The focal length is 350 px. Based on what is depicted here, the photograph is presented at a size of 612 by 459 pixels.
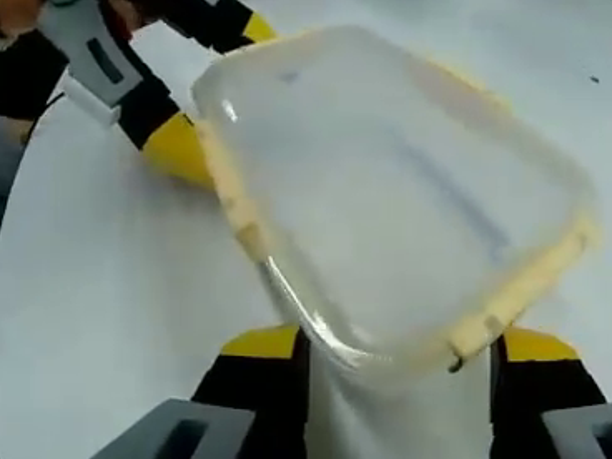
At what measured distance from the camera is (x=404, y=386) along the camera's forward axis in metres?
0.132

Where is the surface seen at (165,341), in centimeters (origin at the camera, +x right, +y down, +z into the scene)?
(-7.2, 5.6, 16.0)

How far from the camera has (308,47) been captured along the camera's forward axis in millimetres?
184

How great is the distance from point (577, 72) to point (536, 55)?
0.169 feet

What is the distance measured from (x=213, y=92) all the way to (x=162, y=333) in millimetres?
125

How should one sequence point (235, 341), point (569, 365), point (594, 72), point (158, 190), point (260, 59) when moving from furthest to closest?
point (594, 72)
point (158, 190)
point (260, 59)
point (235, 341)
point (569, 365)

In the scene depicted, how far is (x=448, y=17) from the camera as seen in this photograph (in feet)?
1.184

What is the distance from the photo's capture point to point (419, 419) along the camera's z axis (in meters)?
0.123

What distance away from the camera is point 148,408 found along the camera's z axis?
0.139 m

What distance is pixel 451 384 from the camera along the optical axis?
5.04 inches

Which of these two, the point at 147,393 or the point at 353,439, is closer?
the point at 353,439

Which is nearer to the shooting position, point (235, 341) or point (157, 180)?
point (235, 341)

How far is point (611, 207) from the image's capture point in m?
0.160

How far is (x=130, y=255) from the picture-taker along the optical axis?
0.194 meters

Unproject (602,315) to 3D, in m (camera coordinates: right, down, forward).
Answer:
(0.141, 0.051, 0.125)

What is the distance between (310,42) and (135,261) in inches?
6.42

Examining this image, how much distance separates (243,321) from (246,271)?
0.027 meters

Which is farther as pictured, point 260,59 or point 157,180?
point 157,180

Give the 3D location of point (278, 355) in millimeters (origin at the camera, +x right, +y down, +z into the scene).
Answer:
(-9, 35, 95)

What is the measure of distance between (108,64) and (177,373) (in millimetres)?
142

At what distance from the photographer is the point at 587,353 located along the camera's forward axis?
0.118 meters

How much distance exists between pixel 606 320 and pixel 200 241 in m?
0.219

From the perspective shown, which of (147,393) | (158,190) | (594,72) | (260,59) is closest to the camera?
(147,393)
